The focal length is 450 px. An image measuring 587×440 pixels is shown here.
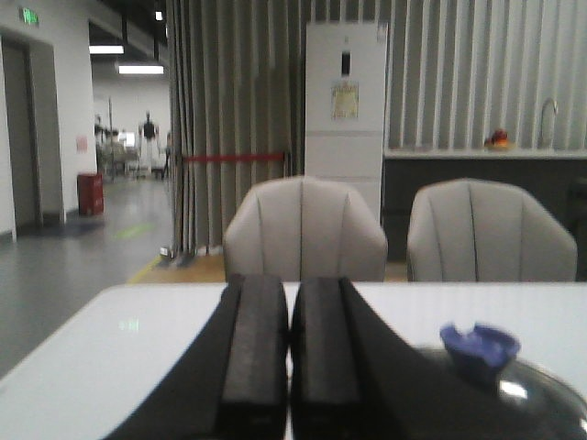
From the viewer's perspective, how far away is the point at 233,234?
4.265ft

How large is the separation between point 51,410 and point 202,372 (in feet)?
1.71

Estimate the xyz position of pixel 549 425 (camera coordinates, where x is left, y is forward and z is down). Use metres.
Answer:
(-0.186, 0.330, 0.165)

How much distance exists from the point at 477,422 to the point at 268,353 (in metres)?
0.04

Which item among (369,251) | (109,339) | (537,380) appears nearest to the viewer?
(537,380)

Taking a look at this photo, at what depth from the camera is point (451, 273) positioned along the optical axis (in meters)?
1.35

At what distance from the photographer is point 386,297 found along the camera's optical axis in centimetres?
84.7

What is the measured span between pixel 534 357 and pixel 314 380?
25.79 inches

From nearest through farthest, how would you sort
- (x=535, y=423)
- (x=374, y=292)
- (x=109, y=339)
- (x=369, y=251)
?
(x=535, y=423), (x=109, y=339), (x=374, y=292), (x=369, y=251)

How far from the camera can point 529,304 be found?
815 millimetres

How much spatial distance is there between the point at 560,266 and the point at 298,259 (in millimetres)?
743

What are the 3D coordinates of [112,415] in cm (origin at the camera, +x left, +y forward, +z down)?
(19.4, 48.3, 23.0)

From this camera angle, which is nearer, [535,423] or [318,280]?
[535,423]

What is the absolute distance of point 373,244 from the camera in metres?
1.30

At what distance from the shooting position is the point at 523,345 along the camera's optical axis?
657mm

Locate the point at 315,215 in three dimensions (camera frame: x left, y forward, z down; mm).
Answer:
(-68, 1411, 51)

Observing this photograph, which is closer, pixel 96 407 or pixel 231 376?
pixel 231 376

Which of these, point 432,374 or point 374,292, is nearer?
point 432,374

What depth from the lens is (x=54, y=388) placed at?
1.738 ft

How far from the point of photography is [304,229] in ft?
4.64

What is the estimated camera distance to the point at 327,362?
0.279 ft

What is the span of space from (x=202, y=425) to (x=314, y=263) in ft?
4.41
